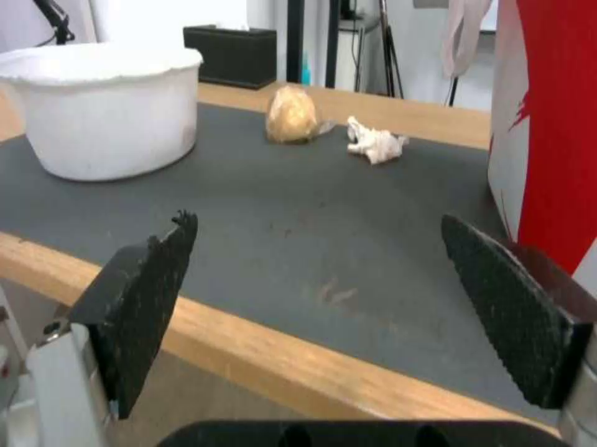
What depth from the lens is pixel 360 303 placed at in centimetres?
24.3

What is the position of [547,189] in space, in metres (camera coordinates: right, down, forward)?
(0.176, -0.016, 0.213)

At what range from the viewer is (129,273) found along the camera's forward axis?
0.277ft

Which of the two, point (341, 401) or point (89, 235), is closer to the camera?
point (341, 401)

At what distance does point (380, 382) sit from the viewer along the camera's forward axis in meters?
0.199

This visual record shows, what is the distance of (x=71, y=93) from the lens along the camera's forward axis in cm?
30.2

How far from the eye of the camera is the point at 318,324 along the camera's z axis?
0.228m

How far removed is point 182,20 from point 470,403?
959 mm

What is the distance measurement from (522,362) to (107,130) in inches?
14.95

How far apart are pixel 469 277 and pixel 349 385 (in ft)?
0.367

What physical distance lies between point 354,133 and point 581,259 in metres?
0.337

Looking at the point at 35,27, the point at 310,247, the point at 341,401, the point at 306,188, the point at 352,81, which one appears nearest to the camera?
the point at 341,401

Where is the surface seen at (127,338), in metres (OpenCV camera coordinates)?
(-0.045, 0.023, 0.078)

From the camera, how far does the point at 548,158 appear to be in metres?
0.209

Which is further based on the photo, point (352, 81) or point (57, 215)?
point (352, 81)

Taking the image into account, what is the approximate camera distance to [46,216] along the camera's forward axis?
12.47 inches

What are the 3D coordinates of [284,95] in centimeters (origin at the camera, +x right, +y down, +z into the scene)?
(-2.3, -14.1, 45.4)

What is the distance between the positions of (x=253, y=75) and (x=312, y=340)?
0.619 metres

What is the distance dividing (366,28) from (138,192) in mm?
1835

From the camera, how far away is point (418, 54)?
267.4 centimetres

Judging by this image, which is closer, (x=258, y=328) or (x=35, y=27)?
(x=258, y=328)

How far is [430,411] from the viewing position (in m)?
0.184

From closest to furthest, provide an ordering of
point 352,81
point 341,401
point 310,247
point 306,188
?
point 341,401 → point 310,247 → point 306,188 → point 352,81
